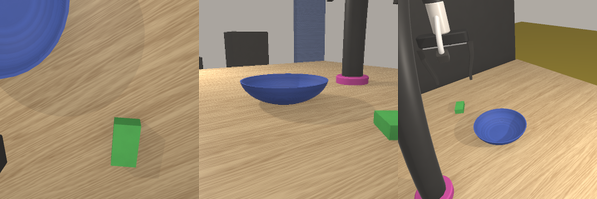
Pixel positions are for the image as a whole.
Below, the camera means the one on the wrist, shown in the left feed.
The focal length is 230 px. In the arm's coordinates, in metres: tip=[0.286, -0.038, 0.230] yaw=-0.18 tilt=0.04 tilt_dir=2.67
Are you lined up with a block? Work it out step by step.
Block: at (125, 141)
Spot straight below the gripper: (113, 65)
Error right in the picture: about 0.018 m
Error up in the picture: about -0.092 m
Picture right, in the arm's axes = (cos(yaw), sin(yaw)) = (cos(-0.18), sin(-0.18)) = (0.984, -0.179)
Picture up, in the arm's axes = (-sin(yaw), cos(yaw)) = (0.179, 0.984)
Move = error right * picture right + error up * picture up = 0.018 * (0.984, -0.179) + (-0.092) * (0.179, 0.984) = (0.001, -0.094) m
New position = tip + move = (0.286, -0.038) + (0.001, -0.094) = (0.287, -0.132) m
Distance to move = sqrt(0.001^2 + (-0.094)^2) = 0.094 m
Lined up (within 0.02 m)? 0.094 >= 0.02, so no
